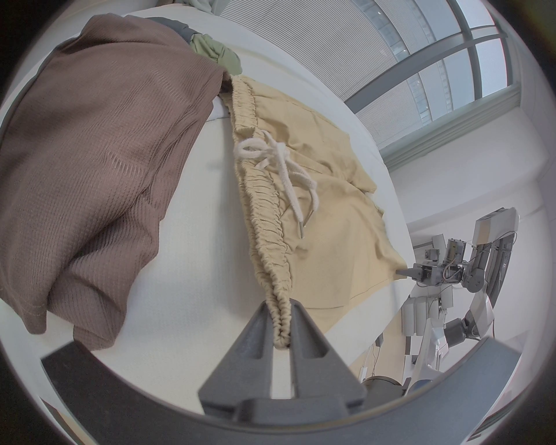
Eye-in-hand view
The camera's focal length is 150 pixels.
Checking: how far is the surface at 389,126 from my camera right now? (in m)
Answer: 1.20
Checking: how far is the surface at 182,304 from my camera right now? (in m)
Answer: 0.09
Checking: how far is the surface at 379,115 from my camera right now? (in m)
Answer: 1.12
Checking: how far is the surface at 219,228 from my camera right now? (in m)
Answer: 0.13
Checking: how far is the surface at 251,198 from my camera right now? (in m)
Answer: 0.11
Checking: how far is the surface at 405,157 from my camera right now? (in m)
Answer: 1.44
